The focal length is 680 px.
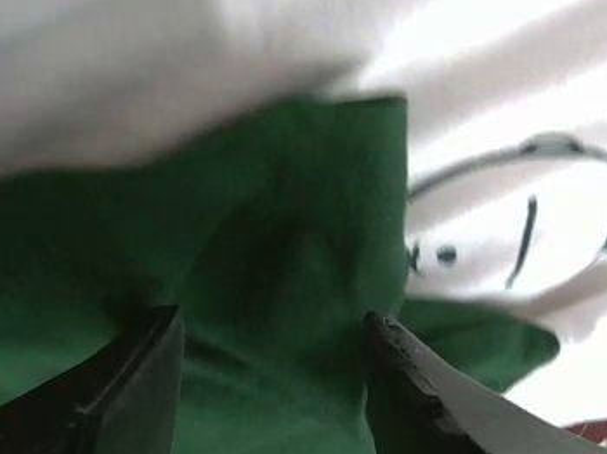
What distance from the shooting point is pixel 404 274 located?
0.156 metres

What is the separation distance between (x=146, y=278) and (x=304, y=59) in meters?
0.055

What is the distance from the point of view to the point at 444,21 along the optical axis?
0.134 m

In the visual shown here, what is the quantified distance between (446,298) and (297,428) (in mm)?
61

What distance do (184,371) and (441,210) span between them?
7.5cm

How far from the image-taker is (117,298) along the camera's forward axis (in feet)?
0.459

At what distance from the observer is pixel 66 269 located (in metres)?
0.133

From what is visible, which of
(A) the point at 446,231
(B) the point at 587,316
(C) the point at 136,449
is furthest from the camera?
(B) the point at 587,316

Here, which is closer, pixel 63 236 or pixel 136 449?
pixel 136 449

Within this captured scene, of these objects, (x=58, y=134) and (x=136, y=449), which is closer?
(x=136, y=449)

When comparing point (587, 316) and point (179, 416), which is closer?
point (179, 416)

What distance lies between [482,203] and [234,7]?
0.262 ft

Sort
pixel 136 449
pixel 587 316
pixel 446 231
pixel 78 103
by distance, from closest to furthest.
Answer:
pixel 136 449 < pixel 78 103 < pixel 446 231 < pixel 587 316

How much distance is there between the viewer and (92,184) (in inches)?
5.07

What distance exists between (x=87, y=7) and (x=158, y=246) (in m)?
0.048

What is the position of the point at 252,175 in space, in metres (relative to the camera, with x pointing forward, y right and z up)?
(0.138, -0.011, 0.010)

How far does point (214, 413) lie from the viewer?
0.179 m

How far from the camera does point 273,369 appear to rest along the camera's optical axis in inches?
6.32

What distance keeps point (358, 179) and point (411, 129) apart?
2.0 cm

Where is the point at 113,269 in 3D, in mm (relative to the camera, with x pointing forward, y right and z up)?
(136, -39, -9)

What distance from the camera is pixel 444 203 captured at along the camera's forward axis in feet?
0.541

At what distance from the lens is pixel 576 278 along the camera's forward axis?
0.208 m

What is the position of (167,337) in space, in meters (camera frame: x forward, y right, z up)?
(0.128, -0.026, -0.021)
